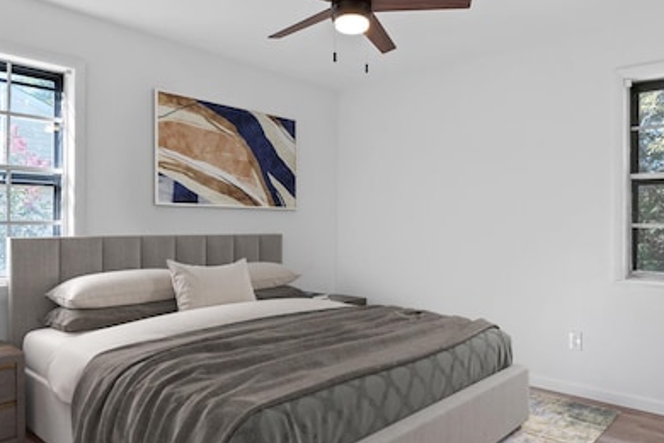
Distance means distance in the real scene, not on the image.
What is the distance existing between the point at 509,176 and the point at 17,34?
11.1 feet

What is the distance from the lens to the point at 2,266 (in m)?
3.44

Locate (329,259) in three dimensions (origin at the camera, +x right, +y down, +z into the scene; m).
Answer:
(-0.01, 0.38, 5.29)

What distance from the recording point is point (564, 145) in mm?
3640

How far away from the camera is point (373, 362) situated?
7.46 feet

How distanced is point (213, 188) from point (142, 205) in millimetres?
574

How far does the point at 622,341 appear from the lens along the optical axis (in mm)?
3361

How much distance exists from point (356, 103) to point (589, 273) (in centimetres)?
270

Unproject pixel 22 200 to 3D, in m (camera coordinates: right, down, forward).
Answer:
(-1.91, -0.13, 3.54)

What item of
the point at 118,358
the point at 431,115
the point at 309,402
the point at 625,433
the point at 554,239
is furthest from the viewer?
the point at 431,115

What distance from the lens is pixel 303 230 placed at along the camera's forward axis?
16.6 ft

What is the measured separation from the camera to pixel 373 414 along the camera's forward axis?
210 cm

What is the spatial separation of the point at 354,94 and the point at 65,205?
2.71 meters

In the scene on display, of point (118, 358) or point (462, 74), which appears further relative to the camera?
point (462, 74)

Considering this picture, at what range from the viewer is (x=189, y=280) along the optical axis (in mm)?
3451

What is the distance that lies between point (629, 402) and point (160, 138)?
374cm

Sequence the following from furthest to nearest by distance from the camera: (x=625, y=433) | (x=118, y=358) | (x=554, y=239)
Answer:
(x=554, y=239) > (x=625, y=433) > (x=118, y=358)

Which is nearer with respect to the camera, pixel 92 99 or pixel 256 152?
pixel 92 99

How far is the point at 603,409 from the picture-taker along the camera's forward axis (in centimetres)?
328

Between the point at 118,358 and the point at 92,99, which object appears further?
the point at 92,99

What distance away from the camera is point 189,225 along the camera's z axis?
4.24 m

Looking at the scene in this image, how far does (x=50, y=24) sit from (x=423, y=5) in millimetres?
2455

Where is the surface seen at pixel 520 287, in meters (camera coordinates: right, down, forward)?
(1.44, 0.50, 3.92)
